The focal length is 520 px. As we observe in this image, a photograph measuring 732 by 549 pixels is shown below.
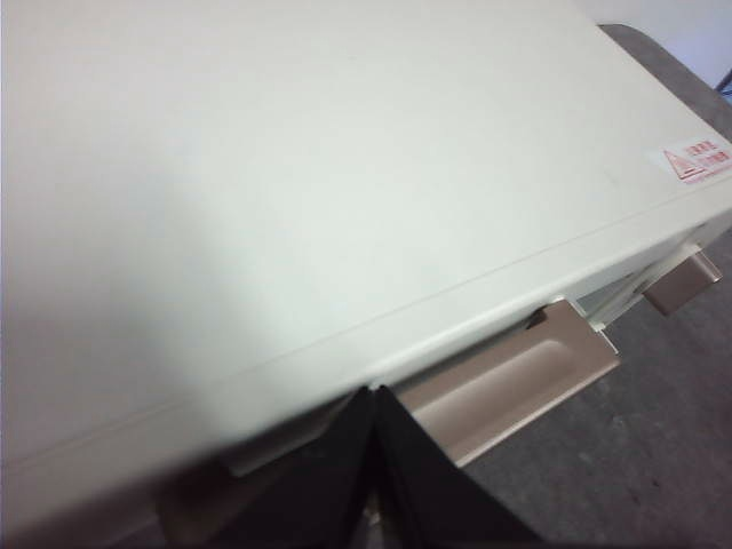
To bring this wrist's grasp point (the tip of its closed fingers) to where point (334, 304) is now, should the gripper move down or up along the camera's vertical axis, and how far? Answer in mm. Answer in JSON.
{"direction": "up", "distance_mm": 22}

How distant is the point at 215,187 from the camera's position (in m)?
0.142

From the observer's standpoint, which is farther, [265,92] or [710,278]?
[710,278]

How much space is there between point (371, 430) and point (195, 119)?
10.7 centimetres

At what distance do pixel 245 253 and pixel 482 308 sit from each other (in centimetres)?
6.4

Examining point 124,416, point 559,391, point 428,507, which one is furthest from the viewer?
point 559,391

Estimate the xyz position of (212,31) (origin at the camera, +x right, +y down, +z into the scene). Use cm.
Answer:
(-5.7, -8.5, 18.2)

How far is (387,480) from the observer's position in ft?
0.318

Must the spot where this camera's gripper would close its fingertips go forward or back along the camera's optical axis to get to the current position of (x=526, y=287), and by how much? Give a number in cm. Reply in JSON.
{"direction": "forward", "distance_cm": 2.4}

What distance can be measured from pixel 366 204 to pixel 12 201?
89mm

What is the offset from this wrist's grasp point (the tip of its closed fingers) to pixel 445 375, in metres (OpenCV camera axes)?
(0.019, -0.002, 0.021)

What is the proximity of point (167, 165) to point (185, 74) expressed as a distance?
40mm

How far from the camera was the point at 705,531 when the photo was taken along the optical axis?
35.7 centimetres

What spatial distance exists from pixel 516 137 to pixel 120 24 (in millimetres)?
143

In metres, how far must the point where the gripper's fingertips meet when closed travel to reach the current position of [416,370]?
0.019

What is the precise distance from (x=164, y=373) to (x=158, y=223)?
41mm

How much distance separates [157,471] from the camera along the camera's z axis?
103 mm

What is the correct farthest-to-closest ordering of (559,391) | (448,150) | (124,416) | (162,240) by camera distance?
(448,150) → (559,391) → (162,240) → (124,416)

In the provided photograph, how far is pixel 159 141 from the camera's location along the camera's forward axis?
14.7 centimetres

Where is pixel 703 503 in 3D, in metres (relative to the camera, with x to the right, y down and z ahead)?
(0.235, 0.163, 0.370)

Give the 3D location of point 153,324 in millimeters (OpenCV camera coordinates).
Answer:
(-49, 11, 117)

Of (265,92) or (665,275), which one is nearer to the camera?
(265,92)

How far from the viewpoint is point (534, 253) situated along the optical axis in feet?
0.512

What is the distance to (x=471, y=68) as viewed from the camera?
218mm

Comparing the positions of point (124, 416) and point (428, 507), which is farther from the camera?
point (124, 416)

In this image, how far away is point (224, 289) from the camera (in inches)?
4.92

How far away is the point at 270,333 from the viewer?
12.1 centimetres
